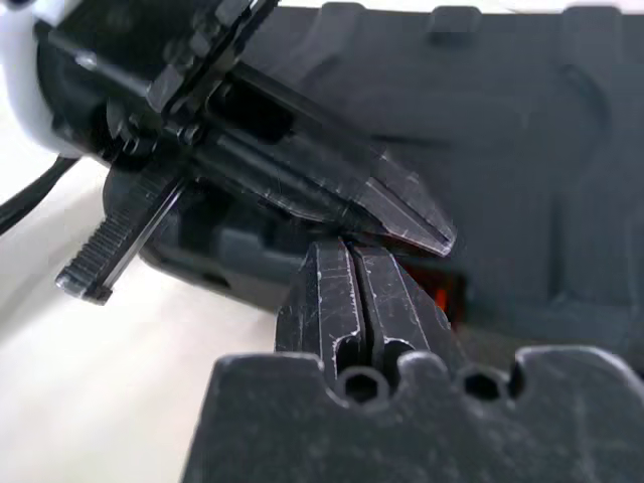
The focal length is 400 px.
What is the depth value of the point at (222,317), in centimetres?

Estimated at 17.6 cm.

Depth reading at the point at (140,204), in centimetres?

That's 11.3 cm.

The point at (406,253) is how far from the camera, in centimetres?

Somewhere near 10.9 cm.

